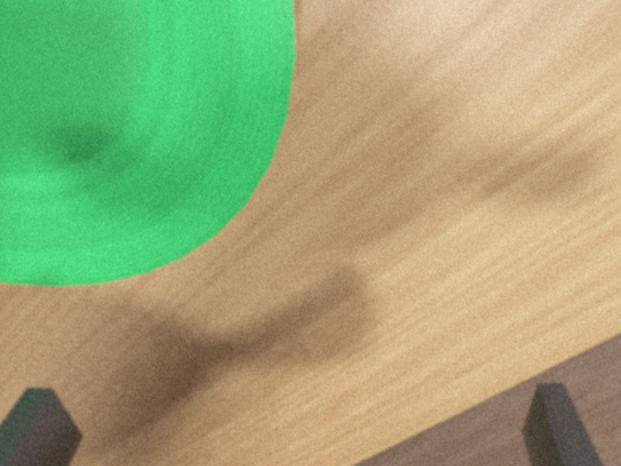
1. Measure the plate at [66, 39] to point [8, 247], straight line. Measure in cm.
9.4 cm.
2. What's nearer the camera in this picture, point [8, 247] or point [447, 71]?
Point [447, 71].
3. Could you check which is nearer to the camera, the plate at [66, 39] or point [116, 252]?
The plate at [66, 39].
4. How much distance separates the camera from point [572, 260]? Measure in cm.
19.8 cm.
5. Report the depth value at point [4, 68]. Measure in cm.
17.6 cm.
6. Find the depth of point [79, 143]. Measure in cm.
19.1 cm.
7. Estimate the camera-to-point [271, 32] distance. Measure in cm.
14.4 cm.
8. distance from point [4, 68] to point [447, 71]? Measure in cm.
14.6 cm.
